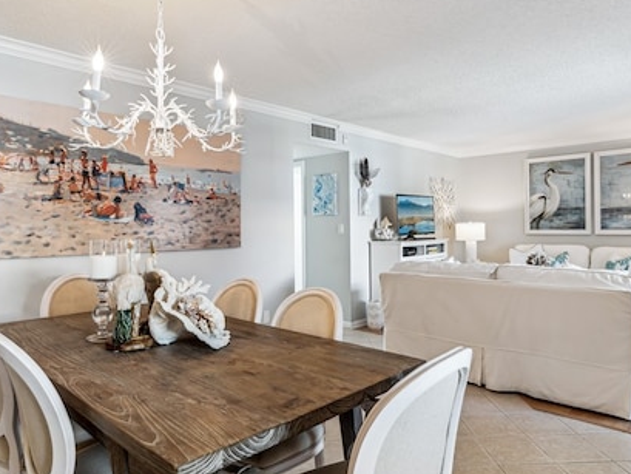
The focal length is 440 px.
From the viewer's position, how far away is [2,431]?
4.96 feet

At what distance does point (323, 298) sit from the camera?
7.04 ft

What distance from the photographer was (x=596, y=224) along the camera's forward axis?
5862 mm

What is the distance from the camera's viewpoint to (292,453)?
160 centimetres

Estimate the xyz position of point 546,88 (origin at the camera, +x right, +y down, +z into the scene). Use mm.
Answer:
(1975, -1262, 3733)

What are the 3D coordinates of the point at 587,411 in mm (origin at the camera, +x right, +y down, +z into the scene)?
(1762, 1130, 2854)

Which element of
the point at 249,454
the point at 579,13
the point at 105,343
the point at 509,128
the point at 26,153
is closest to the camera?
the point at 249,454

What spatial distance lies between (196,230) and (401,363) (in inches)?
101

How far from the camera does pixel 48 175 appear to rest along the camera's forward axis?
2922 mm

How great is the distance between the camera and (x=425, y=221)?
19.9ft

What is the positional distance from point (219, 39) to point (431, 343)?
2.66 meters

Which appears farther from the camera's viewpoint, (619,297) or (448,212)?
(448,212)

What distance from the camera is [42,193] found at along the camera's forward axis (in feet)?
9.53

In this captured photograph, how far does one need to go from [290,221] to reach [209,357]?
2.92 metres

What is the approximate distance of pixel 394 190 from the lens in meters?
5.81

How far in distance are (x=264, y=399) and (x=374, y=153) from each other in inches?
181

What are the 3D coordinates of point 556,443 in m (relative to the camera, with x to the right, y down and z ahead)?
(1.33, 1.15, 2.44)

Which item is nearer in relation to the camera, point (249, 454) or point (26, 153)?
point (249, 454)

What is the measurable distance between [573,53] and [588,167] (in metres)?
3.54

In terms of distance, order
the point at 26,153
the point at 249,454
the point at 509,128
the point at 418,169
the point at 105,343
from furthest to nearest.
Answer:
the point at 418,169 > the point at 509,128 > the point at 26,153 > the point at 105,343 > the point at 249,454

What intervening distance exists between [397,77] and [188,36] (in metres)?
1.62

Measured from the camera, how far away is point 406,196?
5711mm

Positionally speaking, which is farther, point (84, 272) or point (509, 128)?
point (509, 128)
